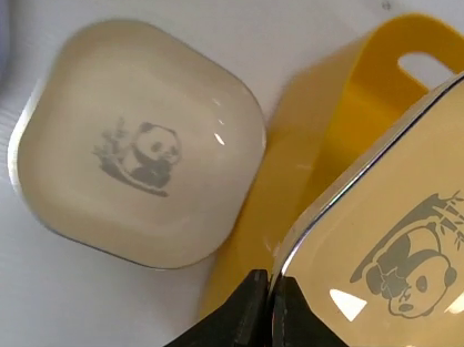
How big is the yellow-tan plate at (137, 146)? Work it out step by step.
True span ≈ 14.7 cm
Edges: (41, 92), (240, 207)
Span in the image = sqrt((240 - 41)^2 + (207 - 92)^2) = 230 px
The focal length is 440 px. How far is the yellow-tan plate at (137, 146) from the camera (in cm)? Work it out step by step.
Distance = focal length * true span / span in the image = 440 * 14.7 / 230 = 28.1 cm
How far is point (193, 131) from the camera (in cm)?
32.0
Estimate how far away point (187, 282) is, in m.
0.34
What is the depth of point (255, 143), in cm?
31.8
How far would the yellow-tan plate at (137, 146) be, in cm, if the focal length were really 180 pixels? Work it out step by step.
Distance = focal length * true span / span in the image = 180 * 14.7 / 230 = 11.5 cm
